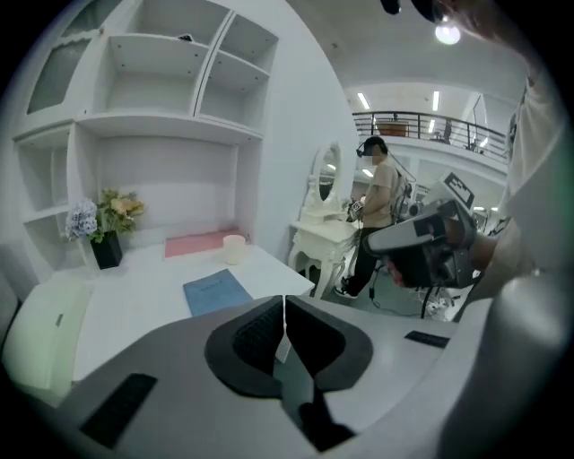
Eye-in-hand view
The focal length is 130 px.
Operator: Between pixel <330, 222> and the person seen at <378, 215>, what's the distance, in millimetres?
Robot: Around 457mm.
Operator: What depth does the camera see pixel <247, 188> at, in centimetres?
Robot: Somewhere near 66.0cm.
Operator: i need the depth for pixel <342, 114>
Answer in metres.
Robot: Approximately 1.298m.
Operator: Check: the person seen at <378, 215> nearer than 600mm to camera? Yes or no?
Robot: No.
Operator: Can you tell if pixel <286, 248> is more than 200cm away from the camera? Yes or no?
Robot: No.
